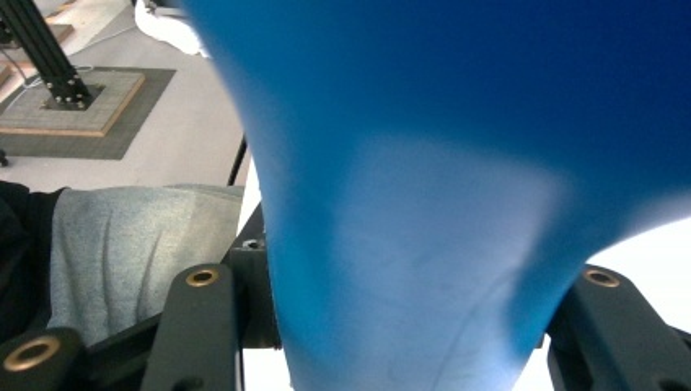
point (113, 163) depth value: 121.2 centimetres.
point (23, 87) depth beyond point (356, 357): 134.9 centimetres.
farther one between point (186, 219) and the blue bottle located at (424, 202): Point (186, 219).
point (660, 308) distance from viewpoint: 24.0 centimetres.
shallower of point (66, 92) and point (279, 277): Point (279, 277).
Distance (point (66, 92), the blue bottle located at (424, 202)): 170.4 centimetres.
